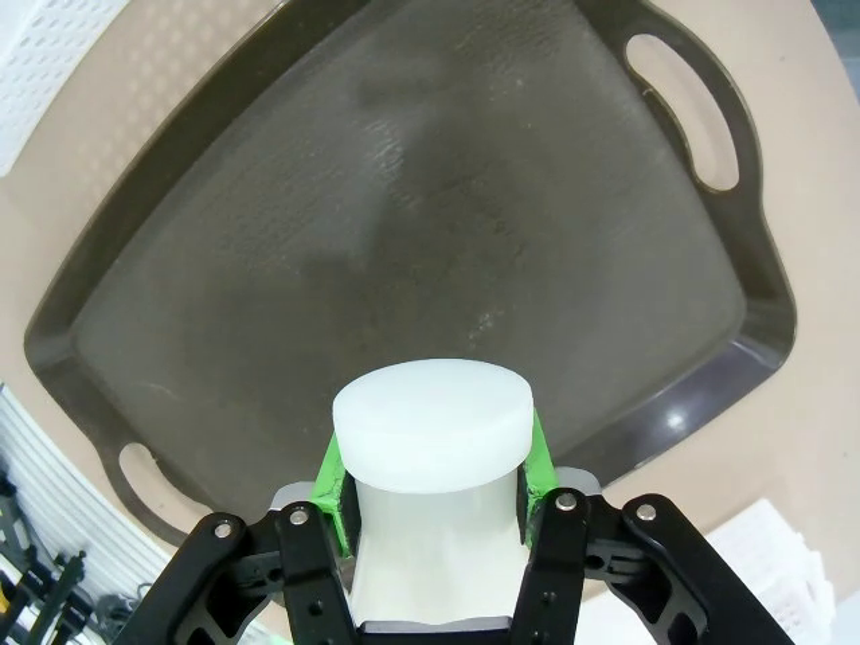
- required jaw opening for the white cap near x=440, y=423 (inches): 1.9
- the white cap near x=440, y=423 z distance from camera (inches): 4.3
